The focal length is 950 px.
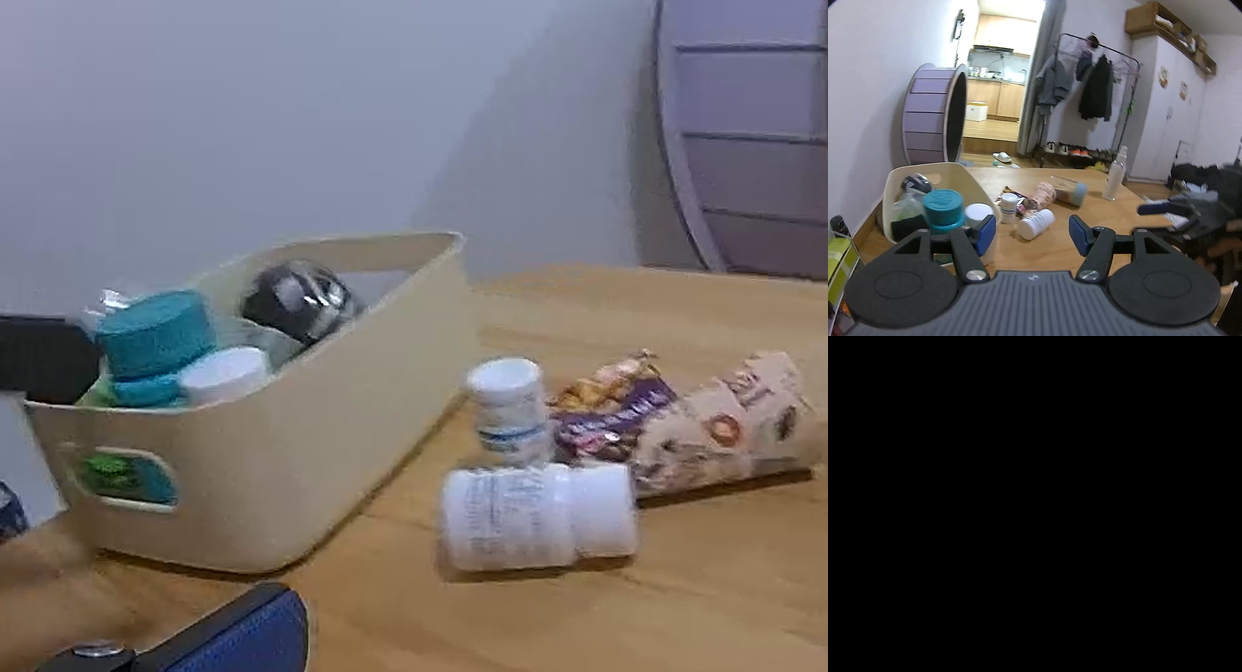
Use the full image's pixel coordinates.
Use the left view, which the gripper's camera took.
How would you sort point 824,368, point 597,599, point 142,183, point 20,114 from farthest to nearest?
point 142,183 > point 20,114 > point 824,368 > point 597,599

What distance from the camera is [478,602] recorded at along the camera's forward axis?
0.292m

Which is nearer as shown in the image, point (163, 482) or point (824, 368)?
point (163, 482)

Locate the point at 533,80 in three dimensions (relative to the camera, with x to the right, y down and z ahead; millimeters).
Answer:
(148, -334, 1212)

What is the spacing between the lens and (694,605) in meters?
0.264

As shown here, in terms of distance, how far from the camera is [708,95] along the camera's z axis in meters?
1.135

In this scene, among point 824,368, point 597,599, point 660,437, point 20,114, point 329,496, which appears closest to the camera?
point 597,599

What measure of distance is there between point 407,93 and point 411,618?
0.900 metres

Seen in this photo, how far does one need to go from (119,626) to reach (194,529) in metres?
0.047

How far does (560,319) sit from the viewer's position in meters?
0.509

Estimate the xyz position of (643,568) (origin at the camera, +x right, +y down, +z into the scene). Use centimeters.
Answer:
(7.1, 7.3, 28.8)

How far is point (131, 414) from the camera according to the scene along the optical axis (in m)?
0.312

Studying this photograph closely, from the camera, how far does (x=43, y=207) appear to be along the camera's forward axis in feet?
2.930

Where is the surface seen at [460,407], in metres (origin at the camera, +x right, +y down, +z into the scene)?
(0.021, 0.032, 0.430)

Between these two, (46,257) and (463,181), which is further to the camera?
(463,181)

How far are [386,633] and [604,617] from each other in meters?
0.068

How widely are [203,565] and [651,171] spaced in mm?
1167

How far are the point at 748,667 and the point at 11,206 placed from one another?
2.729ft

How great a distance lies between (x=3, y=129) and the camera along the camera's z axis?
33.55 inches

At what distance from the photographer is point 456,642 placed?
10.86 inches

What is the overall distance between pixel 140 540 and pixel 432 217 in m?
0.855

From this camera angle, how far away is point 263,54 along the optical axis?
39.19 inches

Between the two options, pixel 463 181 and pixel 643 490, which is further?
pixel 463 181
